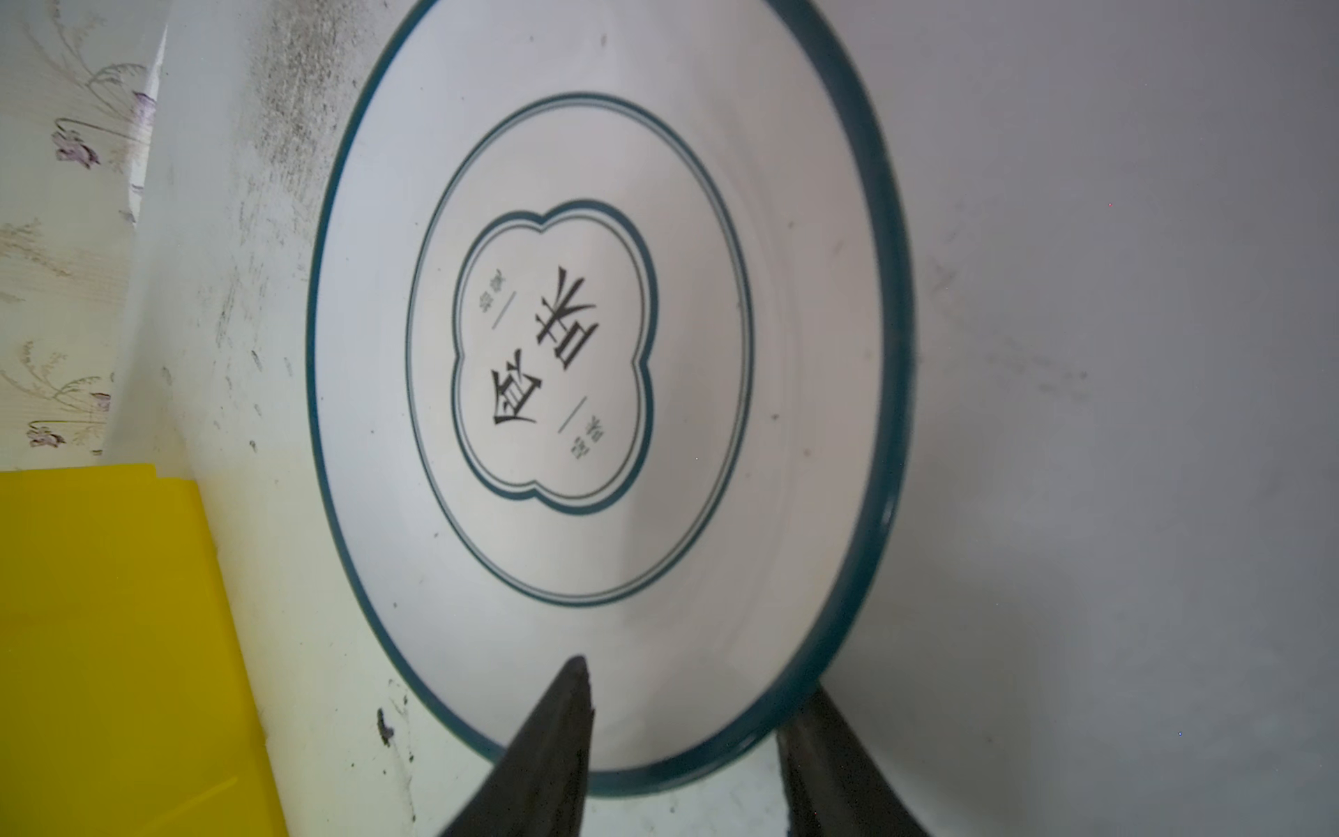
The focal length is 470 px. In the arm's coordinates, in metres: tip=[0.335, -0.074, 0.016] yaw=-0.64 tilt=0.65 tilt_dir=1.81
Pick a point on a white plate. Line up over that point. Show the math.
White plate: pixel (611, 341)
Spot straight below the gripper: (697, 656)
Error right in the image: about -0.023 m
Error up in the image: about 0.065 m
Image right, in the arm's axes = (cos(yaw), sin(yaw)) = (cos(-0.64), sin(-0.64)) = (0.802, -0.597)
Image up, in the arm's axes = (-sin(yaw), cos(yaw)) = (0.597, 0.802)
Move = error right * image right + error up * image up = -0.023 * (0.802, -0.597) + 0.065 * (0.597, 0.802) = (0.020, 0.066) m
New position = tip + move = (0.335, -0.074) + (0.020, 0.066) = (0.355, -0.008) m
Length of the move = sqrt(0.020^2 + 0.066^2) = 0.069 m
Lined up already (within 0.02 m)? 0.069 >= 0.02, so no
